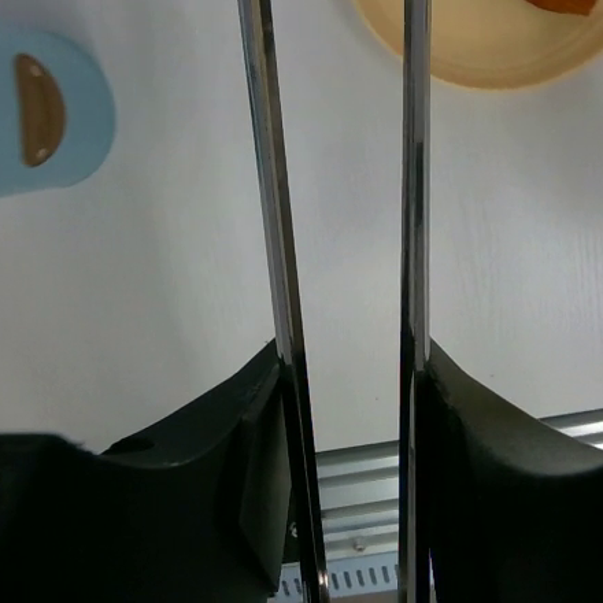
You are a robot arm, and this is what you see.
Seen from the wrist camera, the orange plate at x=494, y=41 is offset from the fingertips by 8.8 centimeters to the right.
Projected onto the approach axis, the distance from the fingertips to the orange plate comes to 24.9 centimeters.
